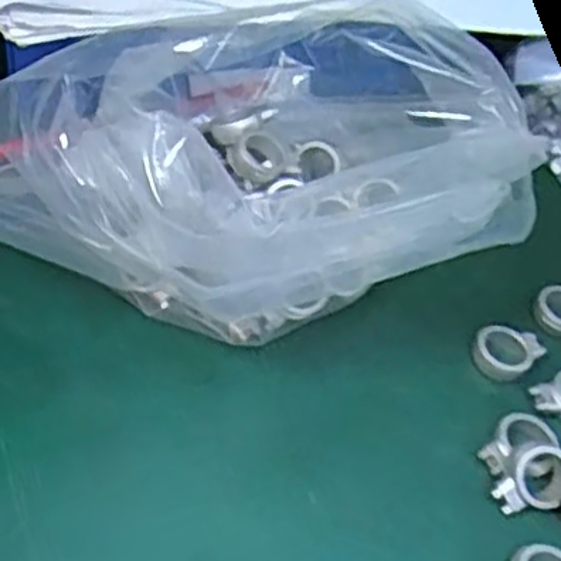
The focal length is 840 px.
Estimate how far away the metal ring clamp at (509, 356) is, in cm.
39.2
